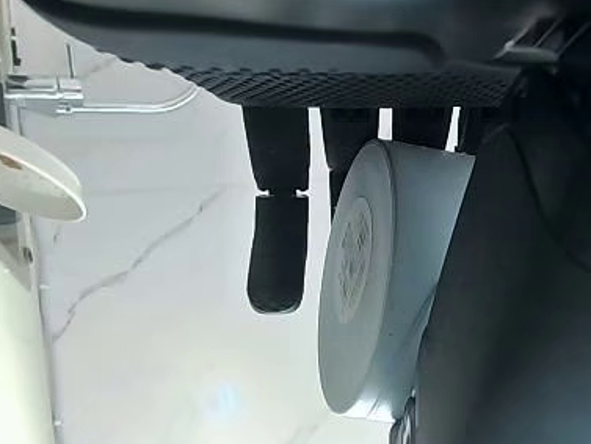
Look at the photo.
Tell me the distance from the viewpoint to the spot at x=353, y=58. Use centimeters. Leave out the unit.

6.7

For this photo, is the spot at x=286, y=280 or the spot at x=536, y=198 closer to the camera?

spot at x=536, y=198

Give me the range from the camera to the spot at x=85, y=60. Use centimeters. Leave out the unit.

94.8

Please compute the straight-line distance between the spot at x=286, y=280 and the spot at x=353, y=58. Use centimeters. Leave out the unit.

9.4

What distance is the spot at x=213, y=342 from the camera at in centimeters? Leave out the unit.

91.8

